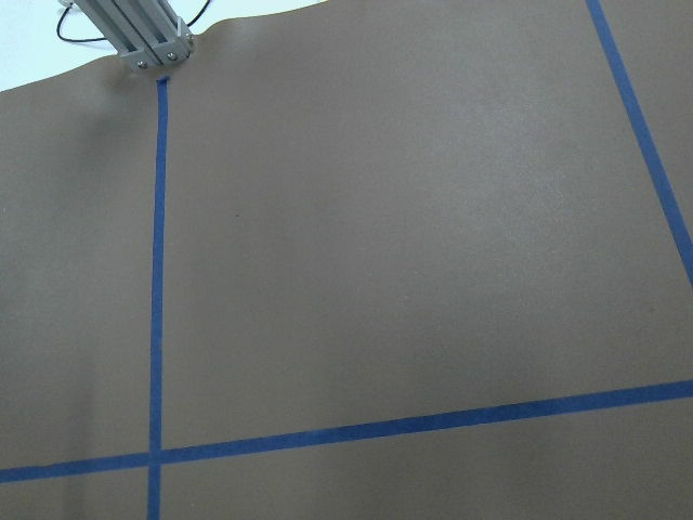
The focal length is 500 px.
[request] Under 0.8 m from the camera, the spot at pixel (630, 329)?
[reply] yes
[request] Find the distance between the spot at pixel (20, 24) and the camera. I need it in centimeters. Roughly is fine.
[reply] 75 cm
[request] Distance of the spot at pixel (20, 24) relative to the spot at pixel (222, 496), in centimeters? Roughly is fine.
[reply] 77 cm
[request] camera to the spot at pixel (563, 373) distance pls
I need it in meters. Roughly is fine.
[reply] 0.33 m
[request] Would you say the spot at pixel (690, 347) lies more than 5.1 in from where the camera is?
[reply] yes
